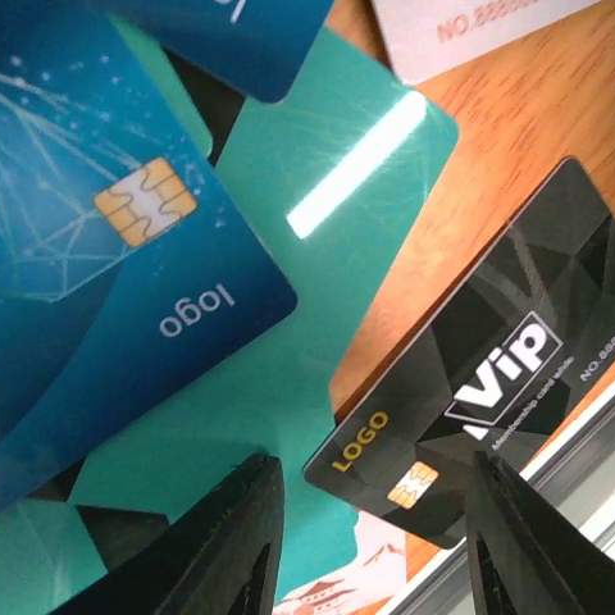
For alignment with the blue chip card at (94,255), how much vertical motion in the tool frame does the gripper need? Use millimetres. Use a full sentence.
In the gripper's frame, the blue chip card at (94,255) sits relative to its pointing line, up or down, at 48 mm up.

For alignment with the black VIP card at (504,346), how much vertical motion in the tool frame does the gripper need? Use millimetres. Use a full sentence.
In the gripper's frame, the black VIP card at (504,346) sits relative to its pointing line, up or down, at 15 mm up.

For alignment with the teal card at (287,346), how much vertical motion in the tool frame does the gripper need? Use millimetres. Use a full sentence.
In the gripper's frame, the teal card at (287,346) sits relative to its pointing line, up or down, at 27 mm up.

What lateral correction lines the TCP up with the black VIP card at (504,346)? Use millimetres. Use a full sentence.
The side offset from the fingertips to the black VIP card at (504,346) works out to 28 mm to the right.

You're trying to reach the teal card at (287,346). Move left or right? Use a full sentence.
To center on the teal card at (287,346), the arm must translate left.

